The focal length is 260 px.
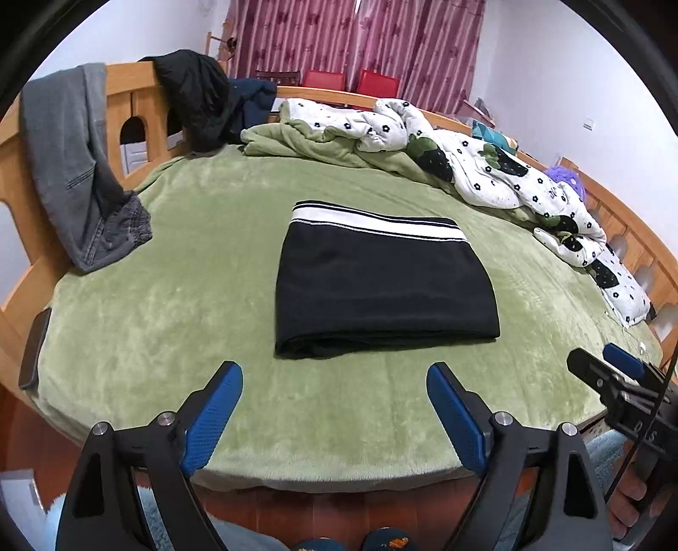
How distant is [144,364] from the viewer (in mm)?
239

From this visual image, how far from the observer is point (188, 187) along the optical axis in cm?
57.2

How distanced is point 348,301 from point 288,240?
0.16m

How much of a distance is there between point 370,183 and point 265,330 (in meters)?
0.59

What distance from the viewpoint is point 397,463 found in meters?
0.23

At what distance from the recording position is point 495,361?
332 millimetres

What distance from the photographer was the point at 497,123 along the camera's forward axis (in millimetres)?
1654

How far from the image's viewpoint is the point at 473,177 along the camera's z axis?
75.3 centimetres

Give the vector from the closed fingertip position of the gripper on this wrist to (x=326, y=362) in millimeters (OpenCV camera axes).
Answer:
(-9, 42, 165)

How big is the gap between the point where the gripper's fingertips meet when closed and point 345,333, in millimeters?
159

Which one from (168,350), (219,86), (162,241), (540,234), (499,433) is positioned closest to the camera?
(499,433)

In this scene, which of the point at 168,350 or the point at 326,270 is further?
the point at 326,270

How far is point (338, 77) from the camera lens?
166.1 centimetres

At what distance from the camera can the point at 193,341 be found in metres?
0.28

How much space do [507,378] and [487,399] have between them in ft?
0.20

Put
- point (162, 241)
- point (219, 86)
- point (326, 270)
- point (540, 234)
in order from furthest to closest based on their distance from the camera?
point (540, 234)
point (219, 86)
point (162, 241)
point (326, 270)

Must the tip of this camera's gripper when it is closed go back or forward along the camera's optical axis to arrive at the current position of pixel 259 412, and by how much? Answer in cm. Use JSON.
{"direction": "forward", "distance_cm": 10.9}

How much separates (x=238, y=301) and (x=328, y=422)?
0.20m

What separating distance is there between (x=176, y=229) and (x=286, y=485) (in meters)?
0.47

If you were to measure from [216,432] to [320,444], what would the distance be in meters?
0.18

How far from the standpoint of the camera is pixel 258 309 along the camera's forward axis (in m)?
0.33

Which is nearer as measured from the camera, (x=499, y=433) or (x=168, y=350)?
(x=499, y=433)

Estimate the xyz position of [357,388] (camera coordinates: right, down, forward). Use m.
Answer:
(0.025, 0.104, 0.278)

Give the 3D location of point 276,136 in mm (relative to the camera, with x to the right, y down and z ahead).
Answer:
(-203, -559, 782)

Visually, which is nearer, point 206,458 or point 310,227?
point 206,458

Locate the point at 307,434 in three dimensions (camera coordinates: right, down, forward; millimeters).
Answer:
(-27, 138, 233)

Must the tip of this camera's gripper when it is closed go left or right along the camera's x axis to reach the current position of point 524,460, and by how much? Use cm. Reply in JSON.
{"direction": "right", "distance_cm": 5.7}
